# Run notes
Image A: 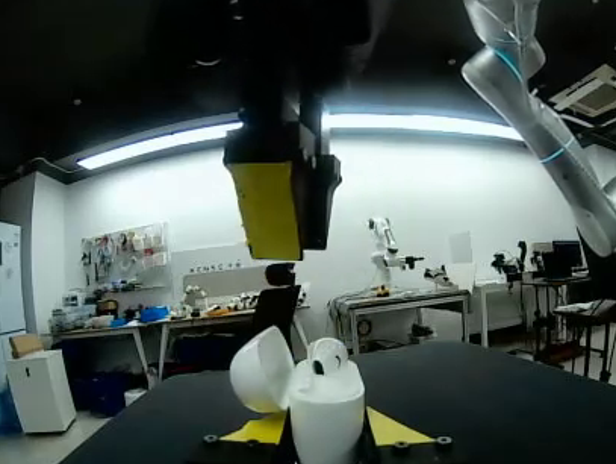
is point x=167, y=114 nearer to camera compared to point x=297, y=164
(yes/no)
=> No
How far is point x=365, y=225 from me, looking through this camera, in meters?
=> 3.20
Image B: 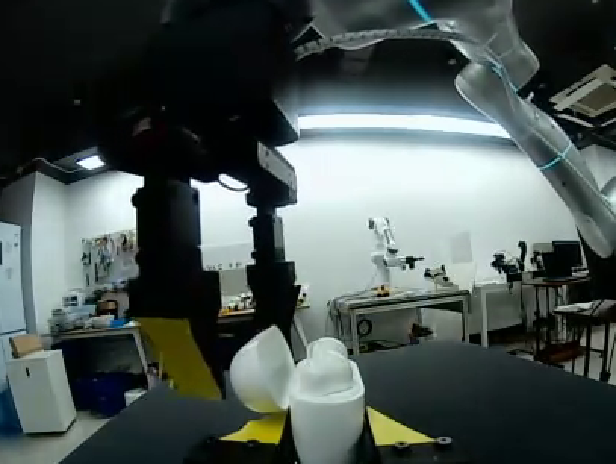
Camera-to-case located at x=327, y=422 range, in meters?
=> 0.08
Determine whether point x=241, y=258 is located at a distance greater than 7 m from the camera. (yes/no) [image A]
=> No
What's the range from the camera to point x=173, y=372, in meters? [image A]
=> 2.37
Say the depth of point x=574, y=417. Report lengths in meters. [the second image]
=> 0.21
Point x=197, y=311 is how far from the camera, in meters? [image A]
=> 2.70
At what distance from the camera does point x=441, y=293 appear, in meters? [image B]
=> 2.23
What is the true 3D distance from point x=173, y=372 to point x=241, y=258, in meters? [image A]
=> 1.27
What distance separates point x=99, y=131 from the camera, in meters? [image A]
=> 2.99
